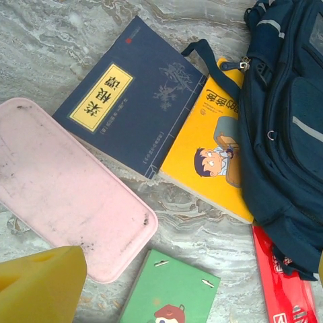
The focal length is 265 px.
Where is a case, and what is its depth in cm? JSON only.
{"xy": [60, 181], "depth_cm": 26.1}
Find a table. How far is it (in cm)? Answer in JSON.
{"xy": [47, 40], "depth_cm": 32.8}
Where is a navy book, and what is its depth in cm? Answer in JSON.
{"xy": [131, 100], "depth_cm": 33.5}
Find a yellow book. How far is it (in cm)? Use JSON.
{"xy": [201, 161], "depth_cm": 34.6}
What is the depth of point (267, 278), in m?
0.346
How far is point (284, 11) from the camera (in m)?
0.439
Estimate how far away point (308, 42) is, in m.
0.430
